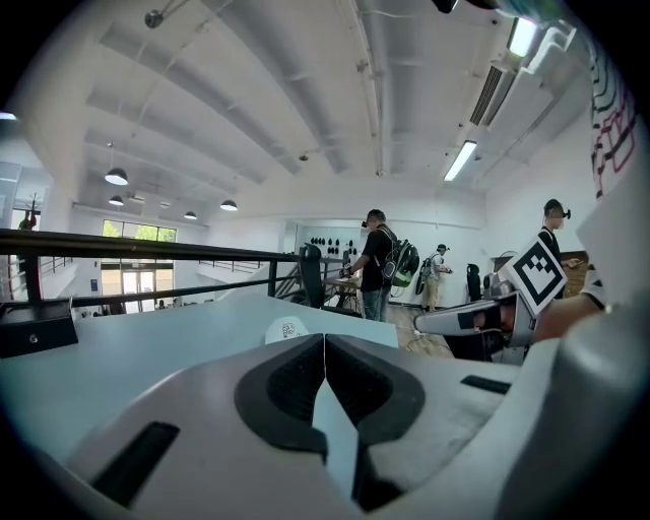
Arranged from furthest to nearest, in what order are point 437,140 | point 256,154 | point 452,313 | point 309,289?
point 256,154
point 437,140
point 309,289
point 452,313

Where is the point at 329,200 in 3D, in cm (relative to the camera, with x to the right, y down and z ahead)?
(14.9, -191.9, 472.1)

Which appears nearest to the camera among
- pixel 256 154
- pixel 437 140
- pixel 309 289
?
pixel 309 289

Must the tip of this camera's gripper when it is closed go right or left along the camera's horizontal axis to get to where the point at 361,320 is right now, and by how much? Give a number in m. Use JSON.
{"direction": "right", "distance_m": 0.160}

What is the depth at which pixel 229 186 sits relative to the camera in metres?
5.297

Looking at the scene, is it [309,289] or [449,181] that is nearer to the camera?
[309,289]

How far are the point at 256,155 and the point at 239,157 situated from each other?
599 millimetres

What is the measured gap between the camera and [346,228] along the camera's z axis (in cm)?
600.6

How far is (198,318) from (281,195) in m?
5.562

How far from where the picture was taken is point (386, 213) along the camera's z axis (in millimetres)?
4160

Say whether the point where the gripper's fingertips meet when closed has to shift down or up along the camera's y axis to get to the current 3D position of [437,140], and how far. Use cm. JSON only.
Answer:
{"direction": "up", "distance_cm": 263.4}

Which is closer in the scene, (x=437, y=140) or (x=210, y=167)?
(x=437, y=140)

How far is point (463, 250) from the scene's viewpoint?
340.4cm

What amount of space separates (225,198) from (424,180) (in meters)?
7.630

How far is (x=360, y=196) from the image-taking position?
441.8 centimetres

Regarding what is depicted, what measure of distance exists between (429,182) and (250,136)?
5.032 m

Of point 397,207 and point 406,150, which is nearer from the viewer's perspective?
point 406,150

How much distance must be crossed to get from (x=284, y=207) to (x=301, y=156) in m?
2.607

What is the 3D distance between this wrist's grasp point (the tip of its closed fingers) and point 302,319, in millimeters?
571

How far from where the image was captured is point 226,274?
594.1cm

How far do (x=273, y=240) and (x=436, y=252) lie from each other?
5.252m

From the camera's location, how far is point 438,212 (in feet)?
12.018

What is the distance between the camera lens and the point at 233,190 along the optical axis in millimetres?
5552

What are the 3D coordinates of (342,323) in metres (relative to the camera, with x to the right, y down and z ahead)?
(0.076, 0.269, 0.626)

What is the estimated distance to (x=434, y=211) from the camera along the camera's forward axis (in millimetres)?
3702

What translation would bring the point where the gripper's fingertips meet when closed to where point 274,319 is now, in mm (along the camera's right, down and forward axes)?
(-216, 192, 488)

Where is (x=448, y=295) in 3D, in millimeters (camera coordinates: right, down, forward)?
(3398, 954, 3518)
